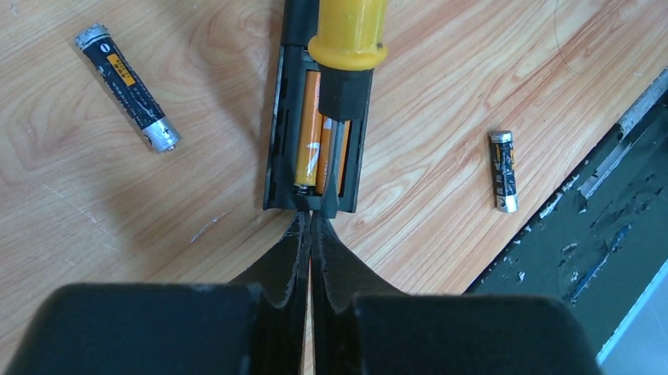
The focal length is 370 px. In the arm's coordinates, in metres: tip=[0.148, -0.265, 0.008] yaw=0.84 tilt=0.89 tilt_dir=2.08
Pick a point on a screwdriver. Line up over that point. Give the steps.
Screwdriver: at (347, 50)
Spot straight below the gripper: (305, 215)
Gap right in the picture ≈ -0.016 m (measured parallel to the ground, though from here the point appears right of the landing spot)
Gap up in the picture ≈ 0.048 m
Picture right, in the arm's axes = (cos(yaw), sin(yaw)) = (cos(0.84), sin(0.84)) = (0.667, 0.745)
Picture up, in the arm's axes = (-sin(yaw), cos(yaw)) = (-0.745, 0.667)
Move = gap right × picture right + gap up × picture up = -0.016 × (0.667, 0.745) + 0.048 × (-0.745, 0.667) = (-0.046, 0.020) m
Goal = tip + move = (0.148, -0.265) + (-0.046, 0.020) = (0.102, -0.245) m
Length of the move = √((-0.046)² + 0.020²) = 0.050 m
Lined up before the move (within 0.02 m)? 0.050 ≥ 0.02, so no
